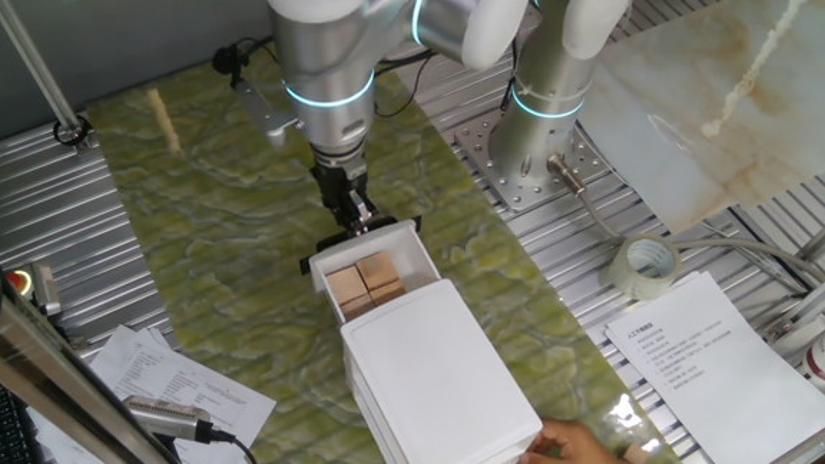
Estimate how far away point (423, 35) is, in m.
0.68
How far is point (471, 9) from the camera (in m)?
0.64
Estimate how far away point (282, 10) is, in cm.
60.1
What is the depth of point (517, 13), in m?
0.66
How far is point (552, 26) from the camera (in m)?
0.97
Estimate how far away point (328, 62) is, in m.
0.65
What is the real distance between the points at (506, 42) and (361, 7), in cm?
16.1
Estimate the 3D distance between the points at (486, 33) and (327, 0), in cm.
16.1
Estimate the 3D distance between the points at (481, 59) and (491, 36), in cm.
2.7
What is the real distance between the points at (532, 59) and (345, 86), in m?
0.47
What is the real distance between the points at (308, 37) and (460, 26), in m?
0.15
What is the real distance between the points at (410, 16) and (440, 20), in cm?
3.2
